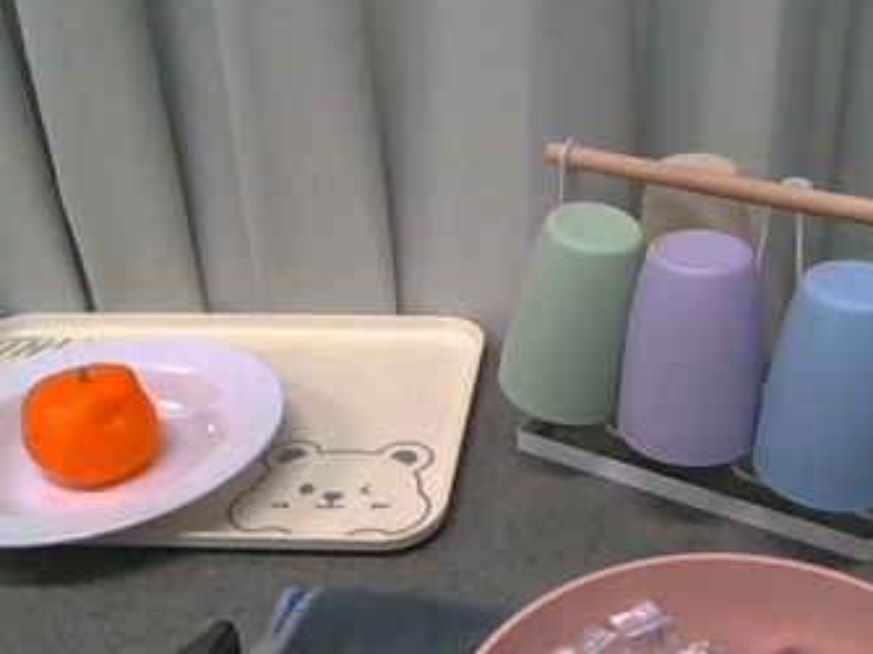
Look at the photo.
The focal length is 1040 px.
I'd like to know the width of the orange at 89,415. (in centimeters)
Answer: 7
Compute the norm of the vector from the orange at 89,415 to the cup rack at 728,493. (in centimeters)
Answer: 37
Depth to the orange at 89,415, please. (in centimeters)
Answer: 59
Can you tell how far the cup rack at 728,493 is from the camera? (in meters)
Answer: 0.59
